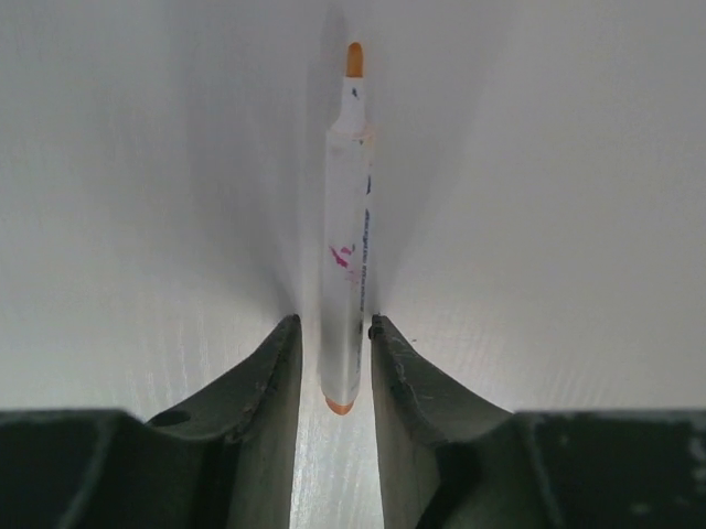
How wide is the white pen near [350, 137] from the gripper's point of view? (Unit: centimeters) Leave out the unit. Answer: 1.2
